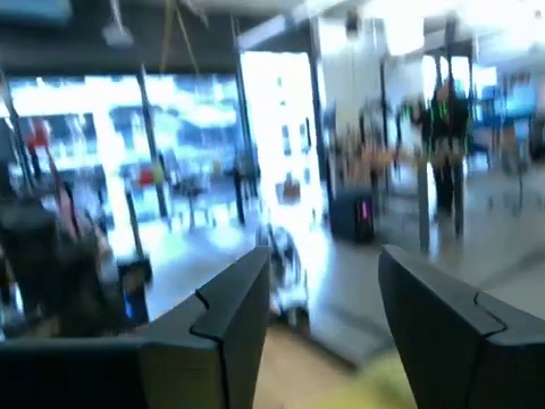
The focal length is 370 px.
From the viewpoint of this photo, the point at (178, 125) is 4.26 meters away.
The actual distance between the point at (178, 125) and the point at (246, 84) is close to 0.92 meters.
The point at (122, 236) lies at a distance from the point at (132, 23) of about 2.29 meters.
The point at (122, 236) lies at roughly 4.27 meters from the camera.
The camera is separated from the point at (436, 66) by 3.81 meters.
The nearer to the camera, of the point at (274, 356) and the point at (132, 23), is the point at (274, 356).
The point at (82, 65) lies at roughly 3.87 meters from the camera.
From the look of it, the point at (246, 84) is 4.35 meters from the camera.
